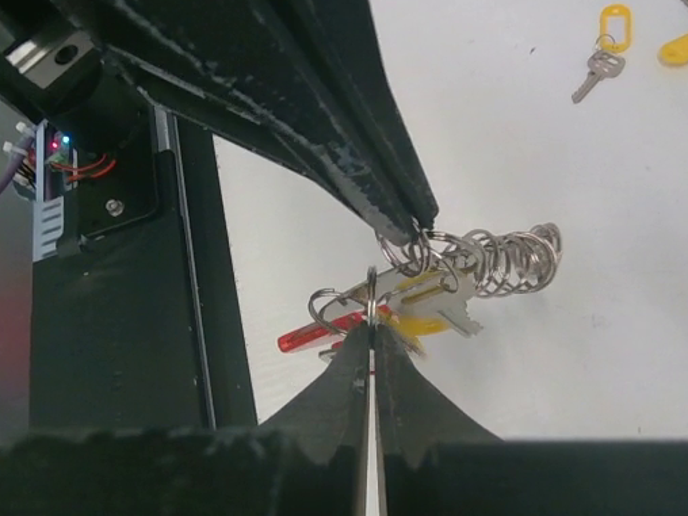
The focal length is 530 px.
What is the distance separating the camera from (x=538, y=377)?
31.6 centimetres

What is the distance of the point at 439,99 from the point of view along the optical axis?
0.42 meters

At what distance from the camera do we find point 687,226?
1.087 ft

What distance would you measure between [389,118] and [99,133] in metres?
0.40

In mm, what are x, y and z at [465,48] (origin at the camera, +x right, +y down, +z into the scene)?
(100, -173, 435)

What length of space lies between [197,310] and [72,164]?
0.19m

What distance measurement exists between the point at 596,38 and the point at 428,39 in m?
0.13

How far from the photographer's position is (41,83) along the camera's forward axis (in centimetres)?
36.6

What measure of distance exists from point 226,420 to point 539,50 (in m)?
0.37

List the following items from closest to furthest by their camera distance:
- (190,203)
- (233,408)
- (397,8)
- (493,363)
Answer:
(493,363) → (233,408) → (190,203) → (397,8)

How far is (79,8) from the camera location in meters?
0.11

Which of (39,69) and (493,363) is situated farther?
(39,69)

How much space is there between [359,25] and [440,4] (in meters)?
0.41

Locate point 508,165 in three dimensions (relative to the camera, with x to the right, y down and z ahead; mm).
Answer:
(120, -67, 381)

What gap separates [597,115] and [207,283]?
31.6 centimetres

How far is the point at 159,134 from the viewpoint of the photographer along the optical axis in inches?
18.49

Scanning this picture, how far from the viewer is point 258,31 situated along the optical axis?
0.293ft

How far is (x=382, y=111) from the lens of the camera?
10.9cm

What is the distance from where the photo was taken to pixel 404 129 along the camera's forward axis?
114 mm

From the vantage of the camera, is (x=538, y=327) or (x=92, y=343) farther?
(x=92, y=343)

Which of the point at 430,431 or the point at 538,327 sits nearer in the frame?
the point at 430,431

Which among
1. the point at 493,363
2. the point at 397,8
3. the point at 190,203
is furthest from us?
the point at 397,8

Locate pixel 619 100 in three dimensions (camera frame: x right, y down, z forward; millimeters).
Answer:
(203, -116, 381)
